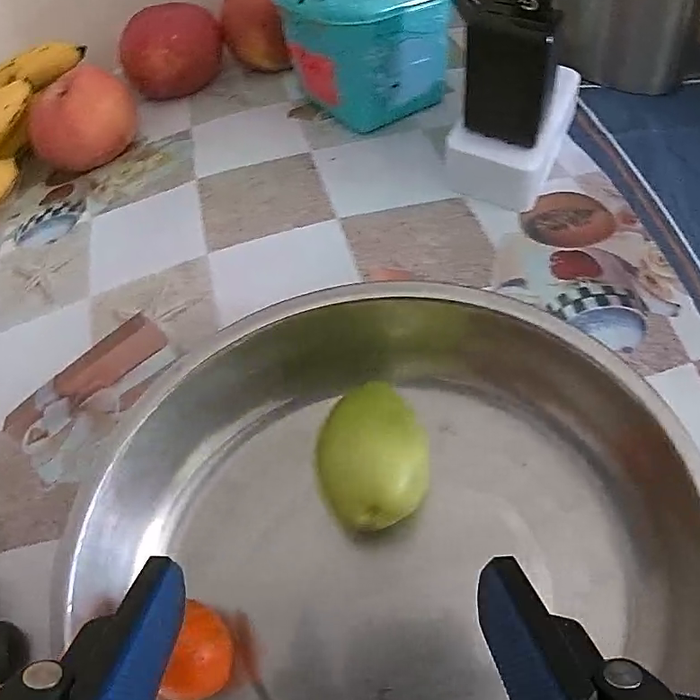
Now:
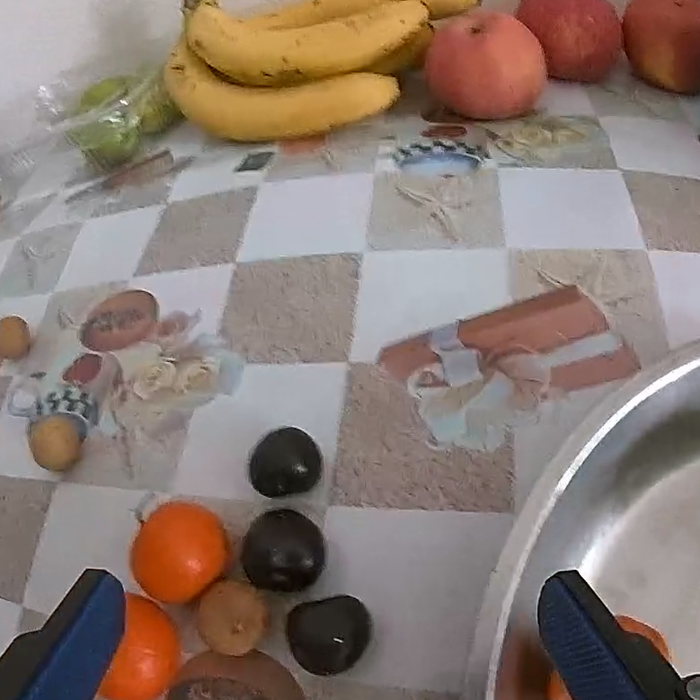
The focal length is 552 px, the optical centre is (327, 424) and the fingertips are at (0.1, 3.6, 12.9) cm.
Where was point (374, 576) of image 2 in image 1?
[21, 601]
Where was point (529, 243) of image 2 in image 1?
[107, 286]
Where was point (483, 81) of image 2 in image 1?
[72, 140]
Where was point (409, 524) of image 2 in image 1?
[37, 554]
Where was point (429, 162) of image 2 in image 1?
[39, 232]
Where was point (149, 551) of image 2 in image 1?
out of view
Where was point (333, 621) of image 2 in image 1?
out of view
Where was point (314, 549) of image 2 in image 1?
out of view
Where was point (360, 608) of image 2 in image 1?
[13, 629]
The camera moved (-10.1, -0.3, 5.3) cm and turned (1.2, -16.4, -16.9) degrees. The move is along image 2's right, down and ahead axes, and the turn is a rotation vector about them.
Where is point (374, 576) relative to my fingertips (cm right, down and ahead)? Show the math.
In image 1: (21, 601)
Lens distortion: too large to triangulate
Estimated depth ≈ 18.0 cm
Right of the camera ≈ 1.6 cm
Down from the camera ≈ 5.1 cm
From the fingertips = (right, down, depth) − fingertips = (1.6, 5.1, 18.0) − (0.1, 3.6, 12.9) = (1.5, 1.5, 5.1) cm
Would the fingertips close on that exact spot? no
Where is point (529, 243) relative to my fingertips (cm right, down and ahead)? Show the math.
In image 1: (107, 286)
Lens distortion: too large to triangulate
Estimated depth ≈ 22.7 cm
Right of the camera ≈ 9.1 cm
Down from the camera ≈ -8.1 cm
From the fingertips = (right, down, depth) − fingertips = (9.1, -8.1, 22.7) − (0.1, 3.6, 12.9) = (9.0, -11.7, 9.8) cm
Would the fingertips close on that exact spot? no
